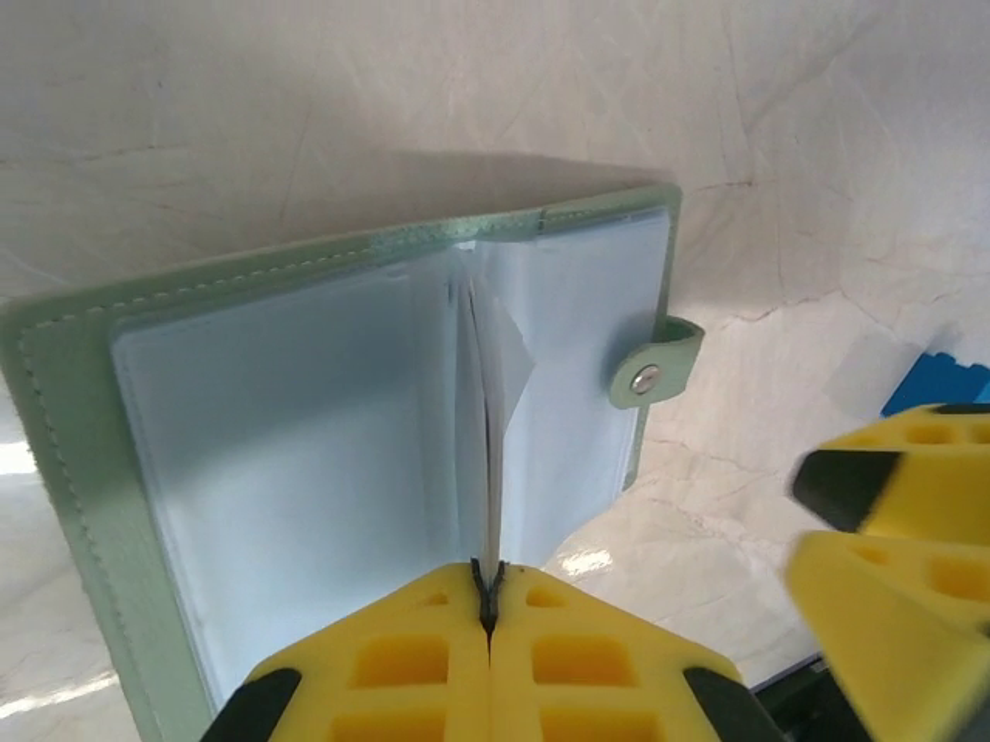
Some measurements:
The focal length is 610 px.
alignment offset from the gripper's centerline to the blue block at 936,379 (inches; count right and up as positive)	[8.8, -2.4]
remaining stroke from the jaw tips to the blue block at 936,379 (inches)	7.9
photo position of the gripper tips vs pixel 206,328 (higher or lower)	lower
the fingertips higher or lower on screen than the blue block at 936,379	lower
